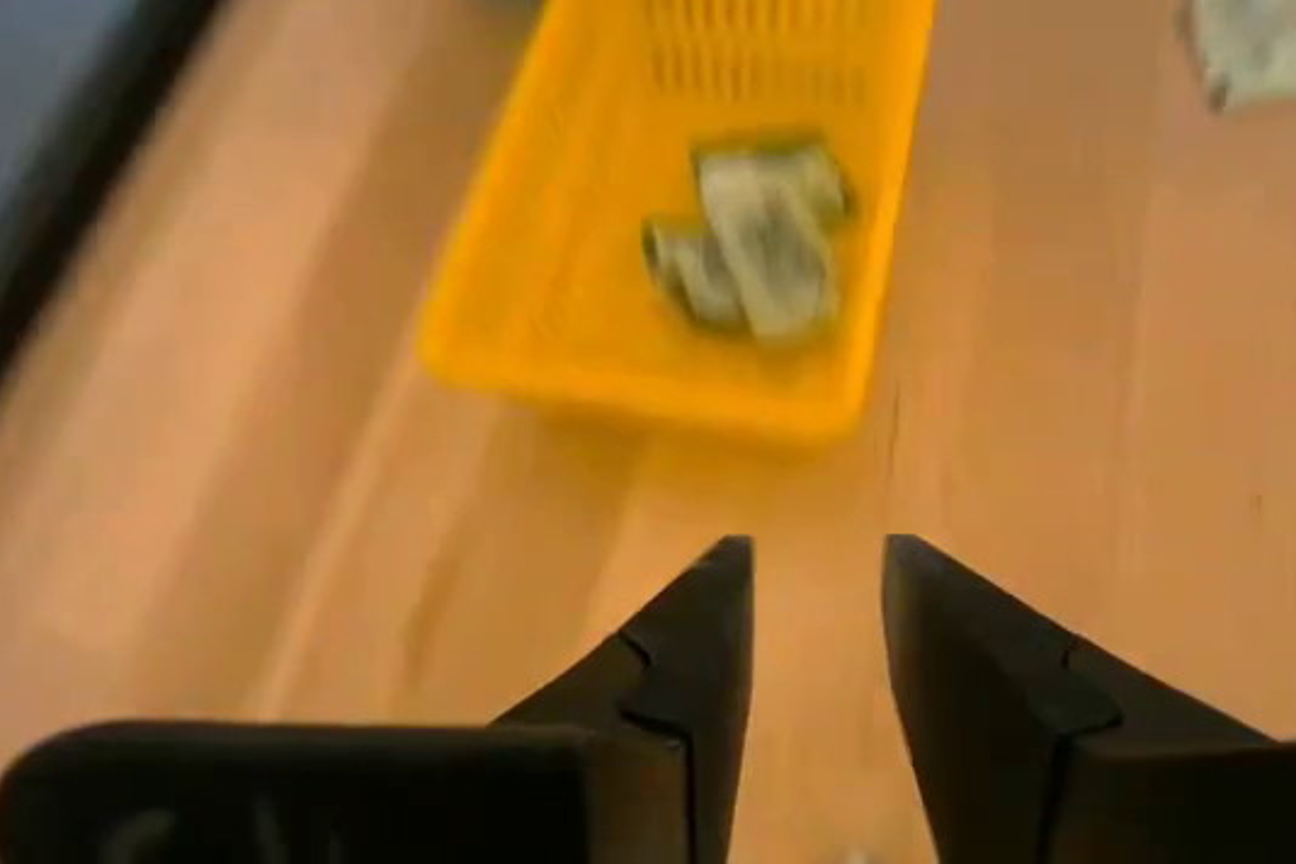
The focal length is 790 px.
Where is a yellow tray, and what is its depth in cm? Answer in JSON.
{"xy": [666, 71], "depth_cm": 27.8}
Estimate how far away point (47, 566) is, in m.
0.25
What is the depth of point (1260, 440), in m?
0.22
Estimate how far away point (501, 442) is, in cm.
24.5
